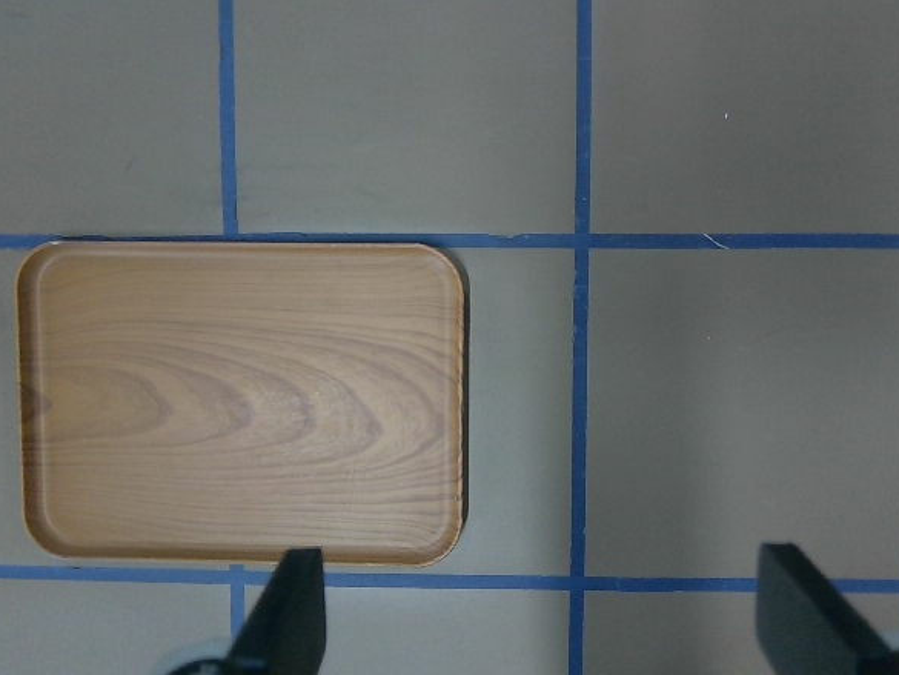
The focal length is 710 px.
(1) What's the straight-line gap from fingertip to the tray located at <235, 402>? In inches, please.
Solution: 15.3 in
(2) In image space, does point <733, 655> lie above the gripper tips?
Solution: no
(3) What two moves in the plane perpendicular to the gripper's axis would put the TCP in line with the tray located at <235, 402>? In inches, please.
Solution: left 7.4 in / down 1.8 in
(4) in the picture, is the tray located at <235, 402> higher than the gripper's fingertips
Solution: yes
